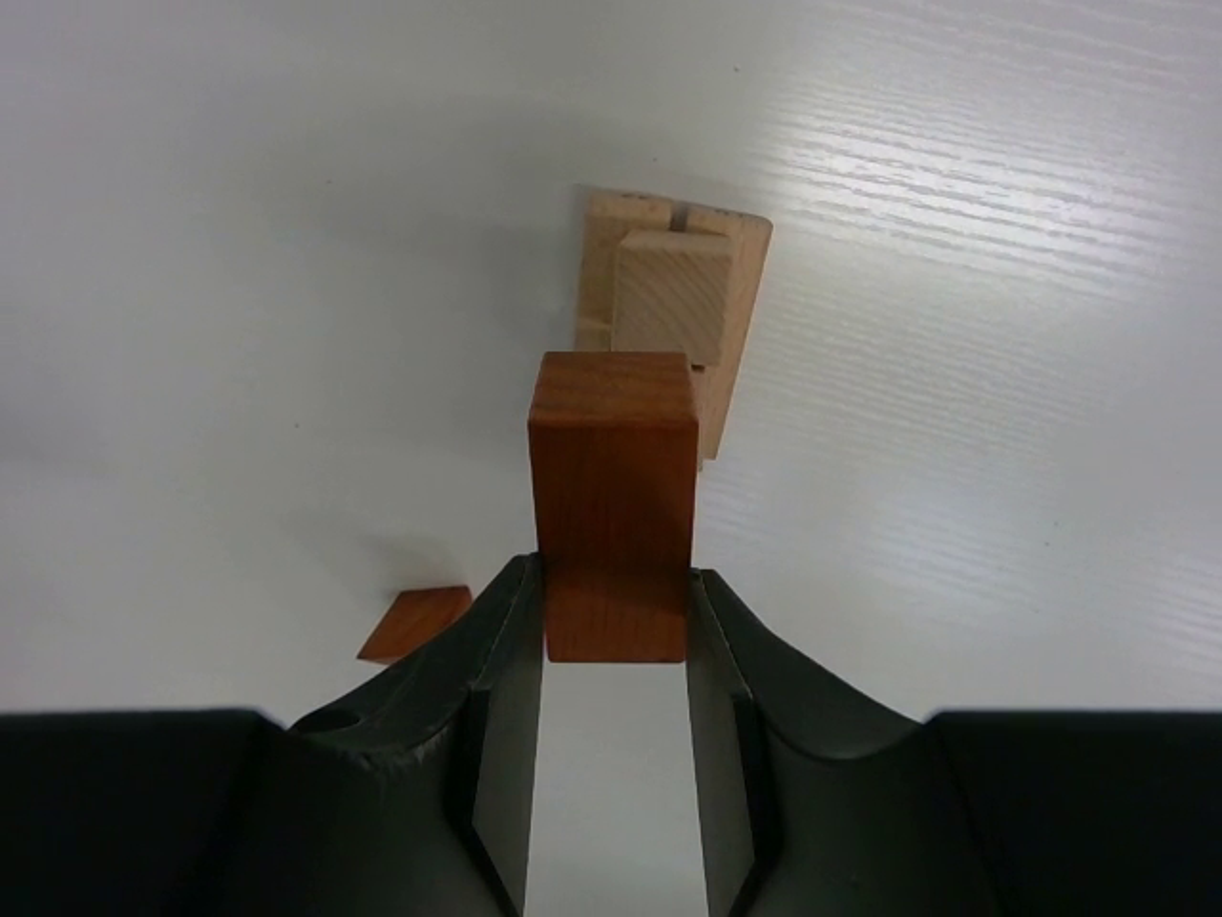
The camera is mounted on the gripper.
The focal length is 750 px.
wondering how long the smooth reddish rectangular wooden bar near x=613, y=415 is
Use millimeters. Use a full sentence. Measured end to end, the smooth reddish rectangular wooden bar near x=613, y=415 is approximately 62mm.
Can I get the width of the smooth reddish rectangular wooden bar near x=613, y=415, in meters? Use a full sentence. The breadth of the smooth reddish rectangular wooden bar near x=613, y=415 is about 0.029m.
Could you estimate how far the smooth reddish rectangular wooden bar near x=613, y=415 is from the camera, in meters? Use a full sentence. Looking through the camera, the smooth reddish rectangular wooden bar near x=613, y=415 is about 0.130m away.
